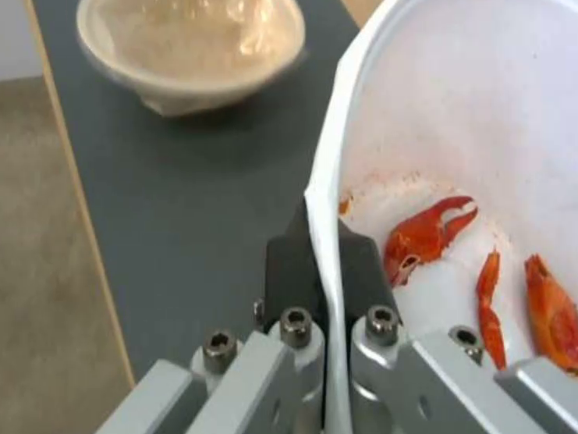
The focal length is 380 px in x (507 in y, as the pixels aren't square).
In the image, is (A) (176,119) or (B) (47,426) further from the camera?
(B) (47,426)

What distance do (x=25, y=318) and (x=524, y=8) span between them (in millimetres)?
1095

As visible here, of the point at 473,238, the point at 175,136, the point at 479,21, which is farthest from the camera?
the point at 175,136

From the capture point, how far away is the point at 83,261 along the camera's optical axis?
39.67 inches

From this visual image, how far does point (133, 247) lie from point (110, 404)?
27.34 inches

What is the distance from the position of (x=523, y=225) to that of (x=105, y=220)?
31.0 cm

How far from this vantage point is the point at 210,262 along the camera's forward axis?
13.16 inches

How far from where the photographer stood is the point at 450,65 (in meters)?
0.180

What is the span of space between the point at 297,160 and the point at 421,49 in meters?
0.247

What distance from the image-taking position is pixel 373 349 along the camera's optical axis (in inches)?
3.51

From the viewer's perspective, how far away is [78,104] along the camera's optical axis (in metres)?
0.367

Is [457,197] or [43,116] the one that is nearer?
[457,197]

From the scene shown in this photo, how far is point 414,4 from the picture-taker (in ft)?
0.488

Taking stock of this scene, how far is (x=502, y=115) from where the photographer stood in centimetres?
19.6

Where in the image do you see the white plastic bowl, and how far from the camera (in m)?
(521, 124), 0.197 m

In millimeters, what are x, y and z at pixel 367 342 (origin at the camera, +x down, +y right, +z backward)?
(23, 19, -91)

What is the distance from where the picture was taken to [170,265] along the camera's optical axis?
32.4 cm

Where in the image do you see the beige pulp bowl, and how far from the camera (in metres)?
(192,28), 0.408 metres

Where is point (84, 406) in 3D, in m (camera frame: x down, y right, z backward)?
(0.330, -0.476, -0.855)
